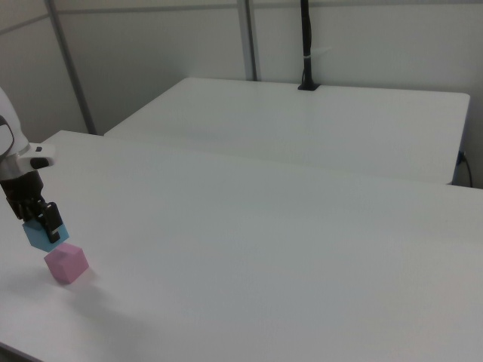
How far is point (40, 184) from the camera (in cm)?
95.5
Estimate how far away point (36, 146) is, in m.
0.94
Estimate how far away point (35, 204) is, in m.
0.95
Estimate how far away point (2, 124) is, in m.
0.82
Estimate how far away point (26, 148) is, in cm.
90.5
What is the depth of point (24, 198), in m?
0.93
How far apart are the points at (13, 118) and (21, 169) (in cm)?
9.9
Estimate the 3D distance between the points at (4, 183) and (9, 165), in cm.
5.0
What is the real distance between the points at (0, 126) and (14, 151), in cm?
8.2
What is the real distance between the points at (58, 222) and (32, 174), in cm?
11.5
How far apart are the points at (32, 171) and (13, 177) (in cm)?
3.9
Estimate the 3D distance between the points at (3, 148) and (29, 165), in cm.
9.1
